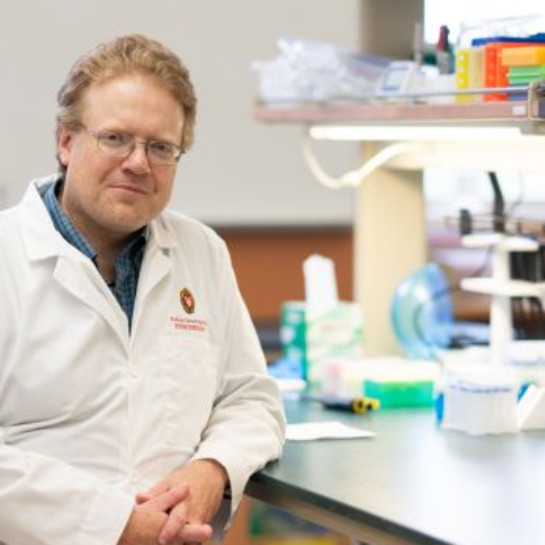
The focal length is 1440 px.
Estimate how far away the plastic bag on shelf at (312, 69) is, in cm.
306.8
